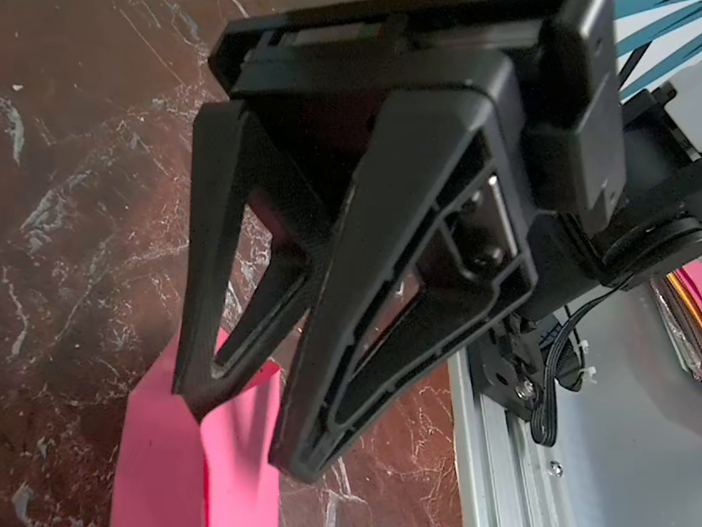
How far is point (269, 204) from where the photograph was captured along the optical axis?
164 mm

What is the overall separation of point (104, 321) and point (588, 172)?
17.3cm

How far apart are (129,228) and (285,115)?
0.14 meters

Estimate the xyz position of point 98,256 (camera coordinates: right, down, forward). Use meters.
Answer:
(-0.112, -0.004, 0.235)

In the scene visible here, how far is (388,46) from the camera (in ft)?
0.46

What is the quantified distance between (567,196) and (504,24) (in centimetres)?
4.2

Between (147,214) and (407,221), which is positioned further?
(147,214)

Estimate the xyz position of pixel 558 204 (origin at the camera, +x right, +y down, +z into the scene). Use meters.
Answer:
(0.047, -0.012, 0.158)

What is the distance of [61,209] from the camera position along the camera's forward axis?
23.4 centimetres

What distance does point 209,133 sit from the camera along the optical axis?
154 mm

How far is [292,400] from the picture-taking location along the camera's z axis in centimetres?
12.5

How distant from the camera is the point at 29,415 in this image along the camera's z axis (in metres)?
0.17

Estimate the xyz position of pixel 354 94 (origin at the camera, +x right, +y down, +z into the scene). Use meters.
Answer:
(-0.001, -0.035, 0.138)

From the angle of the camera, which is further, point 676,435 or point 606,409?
point 676,435

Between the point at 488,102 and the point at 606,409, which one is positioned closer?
the point at 488,102

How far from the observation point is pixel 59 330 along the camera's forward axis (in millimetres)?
201

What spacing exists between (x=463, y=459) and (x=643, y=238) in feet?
0.54

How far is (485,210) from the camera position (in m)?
0.14

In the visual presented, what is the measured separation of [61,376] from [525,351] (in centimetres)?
33.1

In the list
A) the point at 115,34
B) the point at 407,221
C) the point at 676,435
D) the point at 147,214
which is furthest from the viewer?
the point at 676,435

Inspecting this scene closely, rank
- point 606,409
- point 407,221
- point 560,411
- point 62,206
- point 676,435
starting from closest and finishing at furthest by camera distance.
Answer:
point 407,221 → point 62,206 → point 560,411 → point 606,409 → point 676,435

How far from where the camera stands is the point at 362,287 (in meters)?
0.12

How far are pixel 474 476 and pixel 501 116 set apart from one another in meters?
0.26
